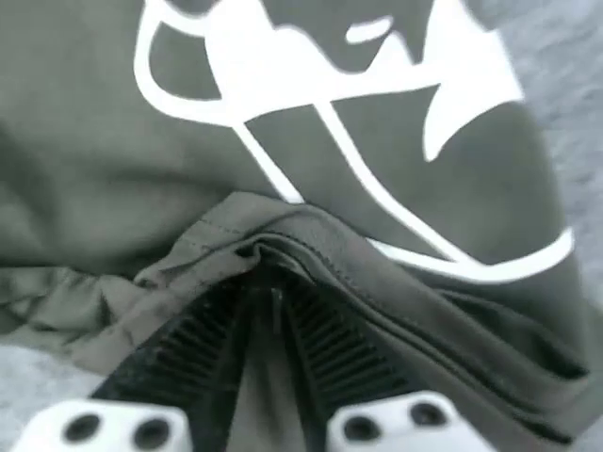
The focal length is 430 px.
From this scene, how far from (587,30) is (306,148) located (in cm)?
6.9

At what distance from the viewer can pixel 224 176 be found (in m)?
0.11

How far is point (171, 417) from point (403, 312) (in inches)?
2.70

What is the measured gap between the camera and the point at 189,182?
10.9cm

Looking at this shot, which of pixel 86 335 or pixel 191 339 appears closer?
pixel 191 339

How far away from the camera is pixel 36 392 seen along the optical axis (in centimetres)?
14.0

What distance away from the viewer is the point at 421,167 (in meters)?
0.10

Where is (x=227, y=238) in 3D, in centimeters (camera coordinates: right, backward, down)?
(-1.8, -11.1, 0.5)

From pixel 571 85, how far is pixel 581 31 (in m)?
0.01

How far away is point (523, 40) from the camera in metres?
0.10

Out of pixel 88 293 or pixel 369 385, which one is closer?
pixel 369 385

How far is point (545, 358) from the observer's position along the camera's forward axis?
126 mm

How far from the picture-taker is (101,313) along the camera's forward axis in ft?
0.40

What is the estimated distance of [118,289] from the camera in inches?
4.68

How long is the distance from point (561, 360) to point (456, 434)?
7.5 centimetres

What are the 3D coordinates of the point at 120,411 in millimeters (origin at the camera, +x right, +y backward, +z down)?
(-31, -75, 33)
